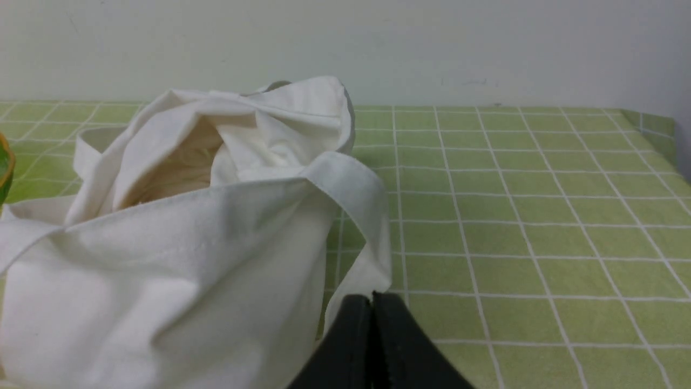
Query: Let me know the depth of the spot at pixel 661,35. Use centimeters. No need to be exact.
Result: Roughly 51 cm from the viewpoint.
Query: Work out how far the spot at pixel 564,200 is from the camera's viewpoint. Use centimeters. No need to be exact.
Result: Somewhere near 43 cm.
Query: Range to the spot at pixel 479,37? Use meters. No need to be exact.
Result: About 0.51 m from the camera.
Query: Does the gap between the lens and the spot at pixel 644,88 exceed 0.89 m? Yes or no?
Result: No.
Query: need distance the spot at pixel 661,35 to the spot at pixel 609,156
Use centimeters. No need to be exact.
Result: They're about 14 cm apart.
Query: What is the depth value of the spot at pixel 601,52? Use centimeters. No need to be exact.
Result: Somewhere near 52 cm.
